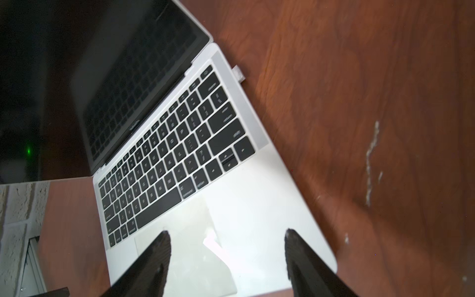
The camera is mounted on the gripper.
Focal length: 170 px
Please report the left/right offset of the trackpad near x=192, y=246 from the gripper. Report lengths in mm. Approximately 40 millimetres left.
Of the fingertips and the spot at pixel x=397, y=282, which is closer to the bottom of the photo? The spot at pixel x=397, y=282 is nearer the bottom of the photo than the fingertips.
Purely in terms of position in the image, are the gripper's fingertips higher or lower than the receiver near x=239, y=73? In the image, the gripper's fingertips appear lower than the receiver near x=239, y=73.
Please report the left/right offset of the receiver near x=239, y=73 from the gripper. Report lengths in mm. Approximately 8 millimetres right.
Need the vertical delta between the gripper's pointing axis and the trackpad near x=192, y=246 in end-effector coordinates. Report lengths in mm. You need 81 millimetres down.
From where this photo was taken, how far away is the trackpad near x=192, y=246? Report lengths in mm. It's roughly 177 millimetres from the lens.
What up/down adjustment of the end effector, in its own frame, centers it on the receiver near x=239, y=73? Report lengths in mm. It's 74 millimetres up in the gripper's frame.
